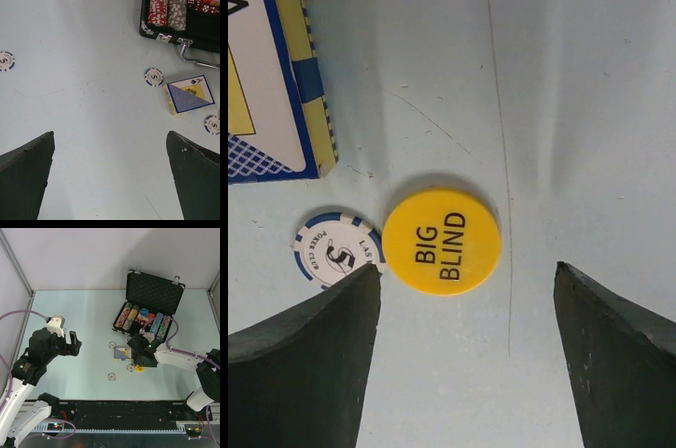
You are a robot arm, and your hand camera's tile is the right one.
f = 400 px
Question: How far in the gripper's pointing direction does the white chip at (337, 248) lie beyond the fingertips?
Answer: Depth-wise, along the approach, the white chip at (337, 248) lies in front of the fingers by 21 millimeters.

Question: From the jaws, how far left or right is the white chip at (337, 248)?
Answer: Lining my fingers up with the white chip at (337, 248) takes a sideways move of 56 millimeters left.

